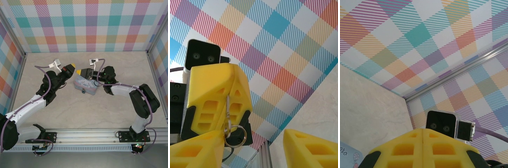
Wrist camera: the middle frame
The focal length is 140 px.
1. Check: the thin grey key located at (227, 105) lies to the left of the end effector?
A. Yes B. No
A. Yes
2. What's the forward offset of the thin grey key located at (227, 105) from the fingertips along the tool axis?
0.013 metres
